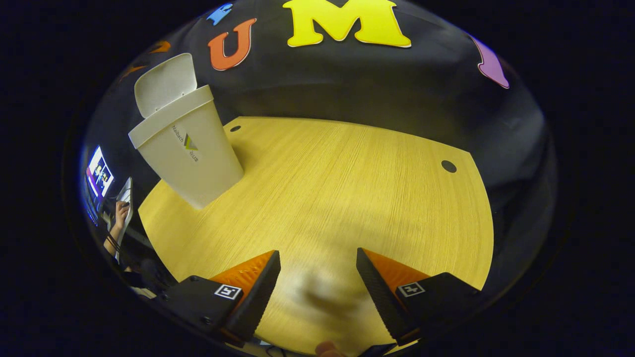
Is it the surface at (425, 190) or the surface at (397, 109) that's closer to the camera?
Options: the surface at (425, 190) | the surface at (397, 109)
the surface at (425, 190)

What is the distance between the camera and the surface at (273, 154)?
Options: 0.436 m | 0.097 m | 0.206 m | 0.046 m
0.436 m

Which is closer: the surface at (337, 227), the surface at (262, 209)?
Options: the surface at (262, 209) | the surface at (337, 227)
the surface at (337, 227)

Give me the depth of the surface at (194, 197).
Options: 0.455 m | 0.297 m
0.297 m

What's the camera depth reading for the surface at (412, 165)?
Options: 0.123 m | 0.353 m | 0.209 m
0.353 m

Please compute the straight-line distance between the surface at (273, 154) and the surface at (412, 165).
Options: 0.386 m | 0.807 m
0.386 m

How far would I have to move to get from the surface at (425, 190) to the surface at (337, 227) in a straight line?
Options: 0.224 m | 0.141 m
0.224 m

